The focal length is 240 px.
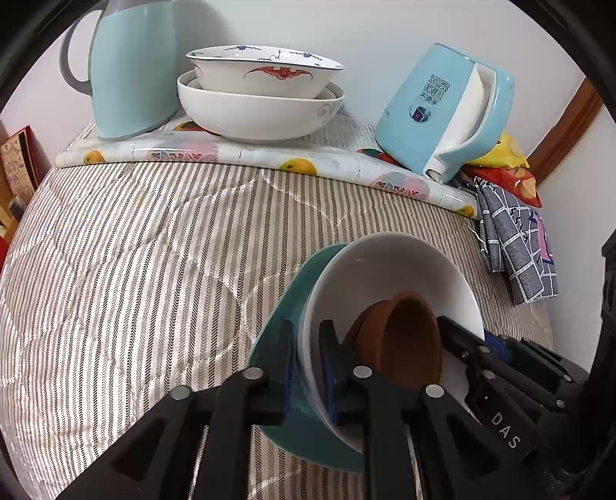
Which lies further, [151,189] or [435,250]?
[151,189]

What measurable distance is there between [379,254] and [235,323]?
0.348ft

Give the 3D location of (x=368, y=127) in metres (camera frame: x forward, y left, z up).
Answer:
(0.343, -0.110, 0.241)

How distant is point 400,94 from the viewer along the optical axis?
23.8 cm

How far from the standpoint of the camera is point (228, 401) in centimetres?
6.3

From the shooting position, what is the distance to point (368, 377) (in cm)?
7.4

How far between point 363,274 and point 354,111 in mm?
354

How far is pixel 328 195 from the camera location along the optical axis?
0.236m

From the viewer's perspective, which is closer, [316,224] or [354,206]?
[316,224]

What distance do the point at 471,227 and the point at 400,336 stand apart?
27.8 centimetres

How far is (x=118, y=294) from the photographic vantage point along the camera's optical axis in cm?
14.1

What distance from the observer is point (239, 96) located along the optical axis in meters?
0.150

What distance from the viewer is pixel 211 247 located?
0.179 metres

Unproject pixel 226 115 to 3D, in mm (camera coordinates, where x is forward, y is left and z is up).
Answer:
(170, 69, 135)

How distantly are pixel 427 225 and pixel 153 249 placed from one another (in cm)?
29.3

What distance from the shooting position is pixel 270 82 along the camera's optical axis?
159 millimetres

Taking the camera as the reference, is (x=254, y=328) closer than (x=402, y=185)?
Yes

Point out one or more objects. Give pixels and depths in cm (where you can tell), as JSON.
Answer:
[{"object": "pale jug", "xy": [130, 69]}, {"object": "brown bowl", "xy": [400, 342], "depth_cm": 12.7}, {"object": "blue kettle", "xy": [442, 112], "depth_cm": 20.5}, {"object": "bat-patterned bowl", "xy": [266, 73], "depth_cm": 14.9}, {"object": "larger white bowl", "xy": [258, 112], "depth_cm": 16.9}, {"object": "teal plate", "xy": [285, 307]}]
